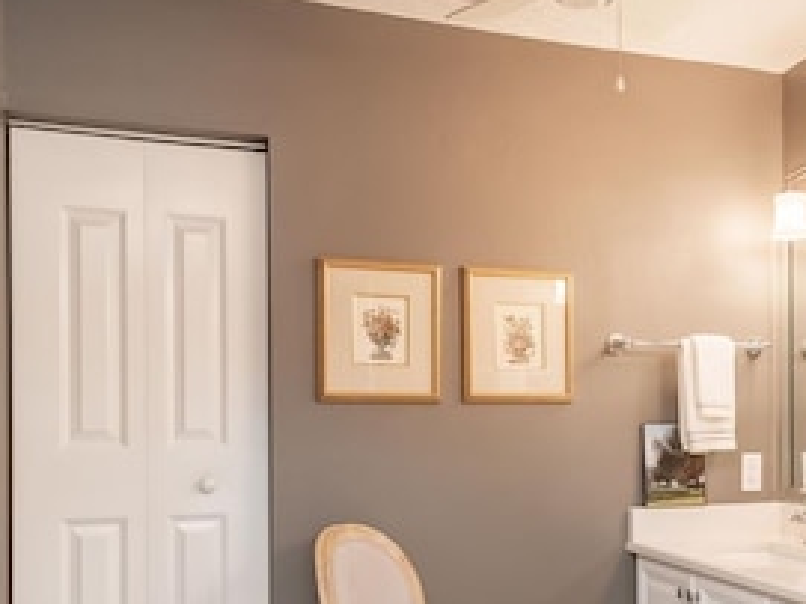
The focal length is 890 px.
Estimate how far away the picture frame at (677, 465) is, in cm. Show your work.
Edge pixels: (672, 422), (672, 504)
Real size ≈ 26.4 cm
Apparent size = 504 − 422 = 82 px
Depth = focal length × real size ÷ apparent size = 890 × 26.4 ÷ 82 = 286.5 cm
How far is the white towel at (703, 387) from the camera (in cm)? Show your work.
Edge pixels: (705, 333), (705, 455)
Real size ≈ 38.3 cm
Apparent size = 455 − 333 = 122 px
Depth = focal length × real size ÷ apparent size = 890 × 38.3 ÷ 122 = 279.4 cm
